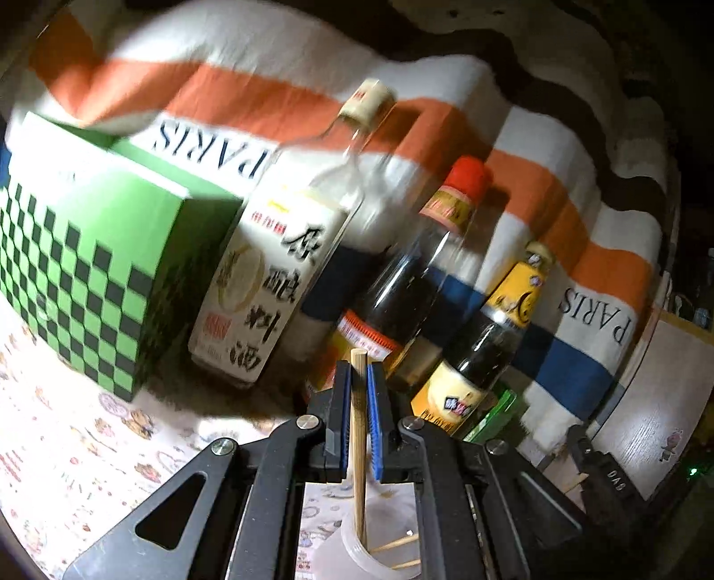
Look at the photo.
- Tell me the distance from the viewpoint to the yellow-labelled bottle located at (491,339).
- The depth is 8.7 in.
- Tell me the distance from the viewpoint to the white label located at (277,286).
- The depth is 6.7 in.
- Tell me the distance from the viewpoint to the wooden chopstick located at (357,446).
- The depth is 4.9 in.
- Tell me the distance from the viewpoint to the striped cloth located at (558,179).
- The depth is 7.8 in.
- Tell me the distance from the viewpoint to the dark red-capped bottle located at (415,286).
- The depth is 7.8 in.
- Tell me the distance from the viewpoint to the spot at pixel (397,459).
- The depth is 2.5 in.
